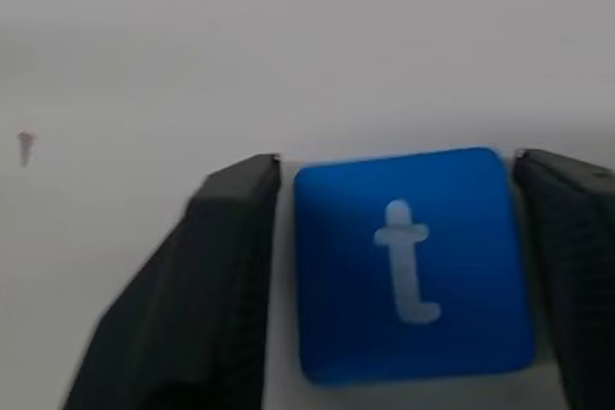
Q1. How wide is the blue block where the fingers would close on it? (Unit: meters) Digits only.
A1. 0.033

